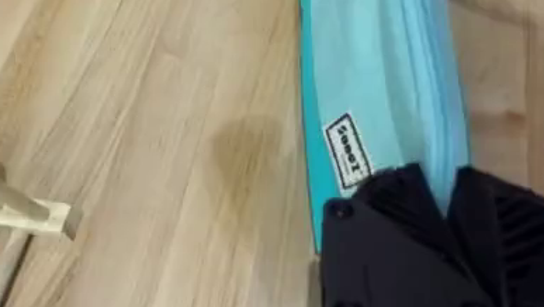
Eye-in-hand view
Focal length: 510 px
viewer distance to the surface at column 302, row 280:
10.1 in.
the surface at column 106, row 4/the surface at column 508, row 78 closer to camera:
The surface at column 508, row 78.
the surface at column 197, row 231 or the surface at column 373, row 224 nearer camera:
The surface at column 373, row 224.
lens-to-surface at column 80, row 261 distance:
10.7 in.
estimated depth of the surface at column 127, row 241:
10.8 in.
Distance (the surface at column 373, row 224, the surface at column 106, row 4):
10.5 in.
